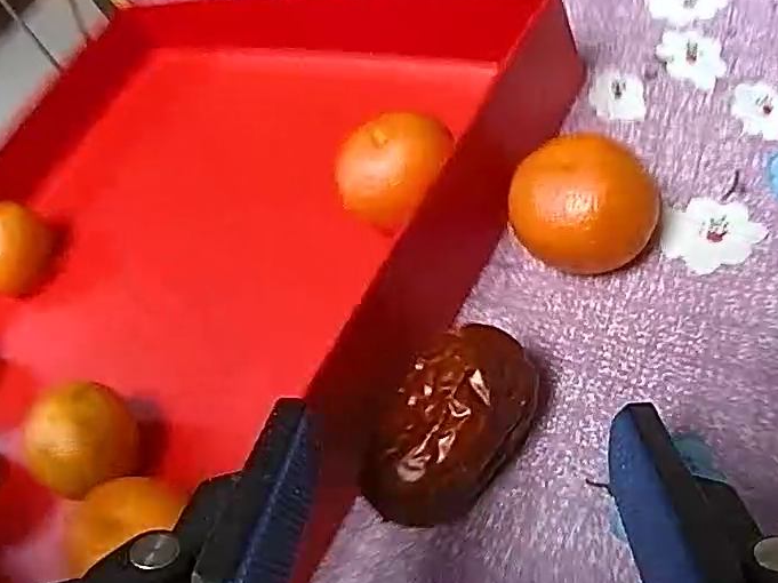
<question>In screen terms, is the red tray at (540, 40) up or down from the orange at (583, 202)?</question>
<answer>up</answer>
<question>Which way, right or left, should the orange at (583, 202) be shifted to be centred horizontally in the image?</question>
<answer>left</answer>
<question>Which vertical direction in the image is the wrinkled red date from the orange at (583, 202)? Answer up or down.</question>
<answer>down</answer>
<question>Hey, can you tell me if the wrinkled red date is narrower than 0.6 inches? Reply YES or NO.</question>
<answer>NO</answer>
